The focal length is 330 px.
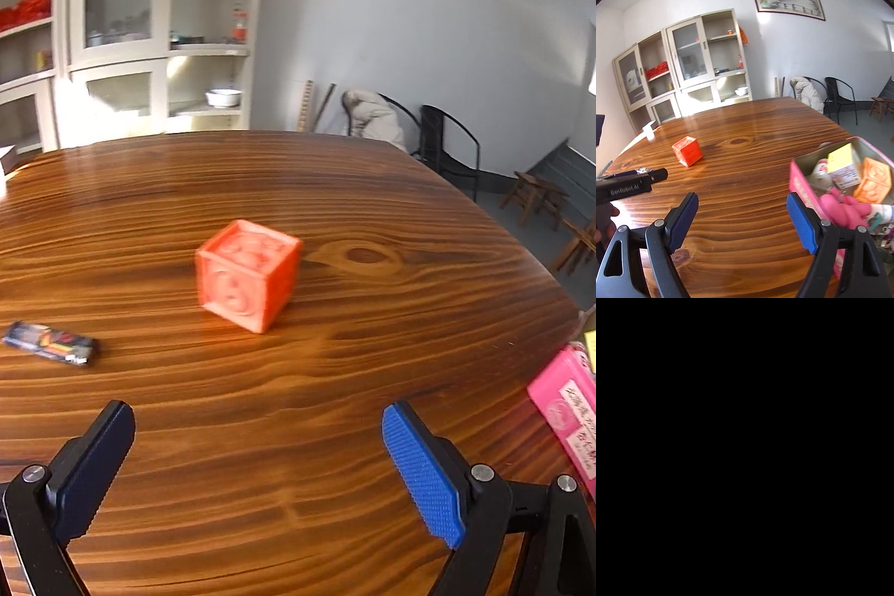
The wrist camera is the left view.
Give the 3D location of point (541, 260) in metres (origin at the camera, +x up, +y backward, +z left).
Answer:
(0.310, -2.143, -1.963)

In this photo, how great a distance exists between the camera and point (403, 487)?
0.169m

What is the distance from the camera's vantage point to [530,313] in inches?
12.82

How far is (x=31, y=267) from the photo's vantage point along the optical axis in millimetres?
246

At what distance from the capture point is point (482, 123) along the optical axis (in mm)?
2371

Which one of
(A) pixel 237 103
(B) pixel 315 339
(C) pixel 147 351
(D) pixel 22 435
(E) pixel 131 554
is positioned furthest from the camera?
(A) pixel 237 103

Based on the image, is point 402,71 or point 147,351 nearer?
point 147,351

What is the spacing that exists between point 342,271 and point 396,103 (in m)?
2.081

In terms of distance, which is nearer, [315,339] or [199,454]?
[199,454]

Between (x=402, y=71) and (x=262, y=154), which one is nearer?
(x=262, y=154)

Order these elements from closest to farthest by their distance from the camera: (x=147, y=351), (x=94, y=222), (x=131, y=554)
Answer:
(x=131, y=554) < (x=147, y=351) < (x=94, y=222)

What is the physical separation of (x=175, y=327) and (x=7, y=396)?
13.6 cm

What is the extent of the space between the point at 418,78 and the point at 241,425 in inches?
100.60

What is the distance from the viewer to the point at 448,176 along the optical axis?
263.2 cm

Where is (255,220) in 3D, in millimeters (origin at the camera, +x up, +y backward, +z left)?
(84, -353, 45)

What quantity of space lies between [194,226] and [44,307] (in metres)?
0.170

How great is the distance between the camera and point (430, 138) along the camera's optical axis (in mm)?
2018

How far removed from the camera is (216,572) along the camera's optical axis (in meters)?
0.118

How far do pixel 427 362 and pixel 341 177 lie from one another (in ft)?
1.111

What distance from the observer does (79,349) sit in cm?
18.5

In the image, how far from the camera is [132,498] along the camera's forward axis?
0.137 meters

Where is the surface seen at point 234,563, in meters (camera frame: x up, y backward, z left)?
(-0.130, -0.124, 0.027)

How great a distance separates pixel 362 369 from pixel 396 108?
7.639 feet
